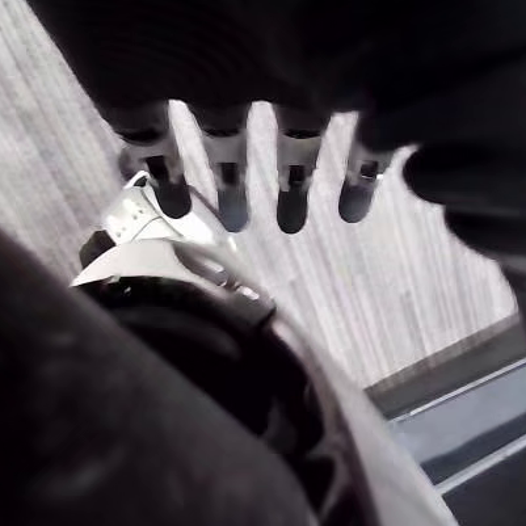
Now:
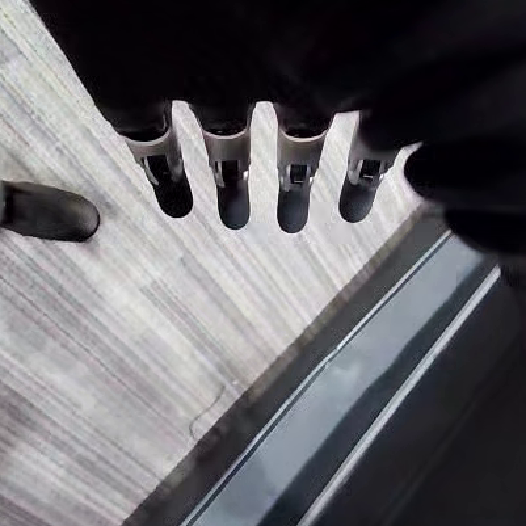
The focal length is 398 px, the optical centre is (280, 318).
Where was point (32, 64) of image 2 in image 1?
hidden
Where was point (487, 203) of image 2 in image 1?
on the gripper
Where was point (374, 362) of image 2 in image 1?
[440, 440]
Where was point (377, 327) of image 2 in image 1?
[455, 408]
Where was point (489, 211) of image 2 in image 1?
on the gripper
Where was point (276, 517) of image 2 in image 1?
out of view
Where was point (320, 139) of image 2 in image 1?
on the gripper
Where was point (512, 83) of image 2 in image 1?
on the gripper
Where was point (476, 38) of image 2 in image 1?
on the gripper
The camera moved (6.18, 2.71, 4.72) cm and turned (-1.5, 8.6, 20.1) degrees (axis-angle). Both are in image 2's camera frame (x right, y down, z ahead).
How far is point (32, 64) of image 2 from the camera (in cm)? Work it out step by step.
Match in image 1: hidden, so can't triangulate
Depth by eye ≈ 50.1 cm
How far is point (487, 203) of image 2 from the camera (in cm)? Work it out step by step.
Match in image 1: it moves with the camera, so can't triangulate
Depth by eye ≈ 7.0 cm
